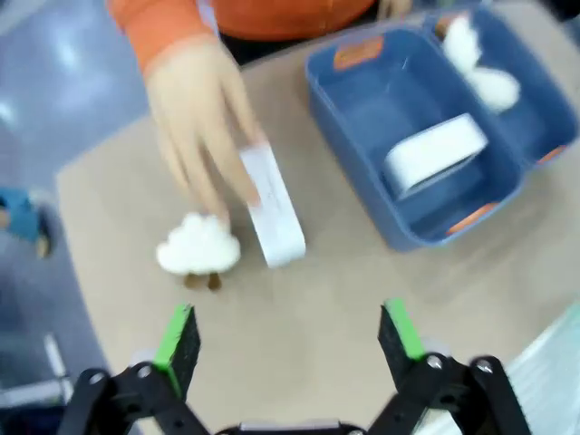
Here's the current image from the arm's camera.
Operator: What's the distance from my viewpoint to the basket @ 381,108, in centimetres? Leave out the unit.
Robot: 45.7
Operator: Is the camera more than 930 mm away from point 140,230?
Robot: No
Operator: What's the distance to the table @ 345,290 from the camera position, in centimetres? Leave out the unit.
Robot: 41.2
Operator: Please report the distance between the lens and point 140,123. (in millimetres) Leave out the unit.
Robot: 471
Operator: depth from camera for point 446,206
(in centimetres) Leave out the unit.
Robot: 42.5
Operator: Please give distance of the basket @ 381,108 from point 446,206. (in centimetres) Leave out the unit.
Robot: 17.1
